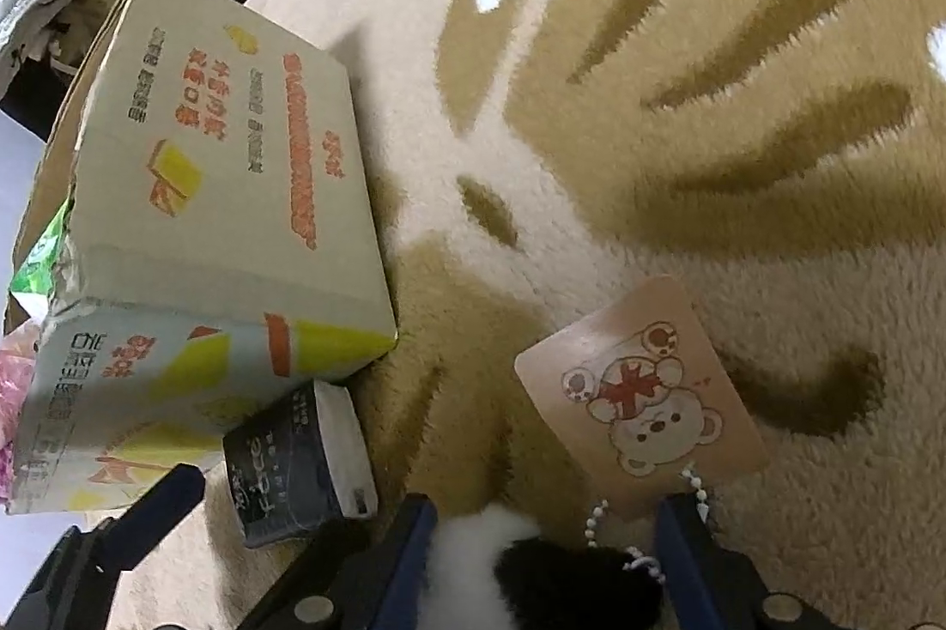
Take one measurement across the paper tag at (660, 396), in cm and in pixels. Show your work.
Physical span ≈ 3.9 cm
Opposite edges: (565, 446), (721, 365)
Span in pixels = √((721 - 565)² + (446 - 365)²) = 176 px
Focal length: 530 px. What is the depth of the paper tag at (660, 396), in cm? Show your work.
Distance from the camera = focal length × physical span / span in pixels = 530 × 3.9 / 176 = 11.7 cm
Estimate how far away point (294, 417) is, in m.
0.159
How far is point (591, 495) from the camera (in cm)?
12.9
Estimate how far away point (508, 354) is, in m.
0.146
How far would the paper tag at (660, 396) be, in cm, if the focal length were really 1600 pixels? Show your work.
Distance from the camera = focal length × physical span / span in pixels = 1600 × 3.9 / 176 = 35.5 cm
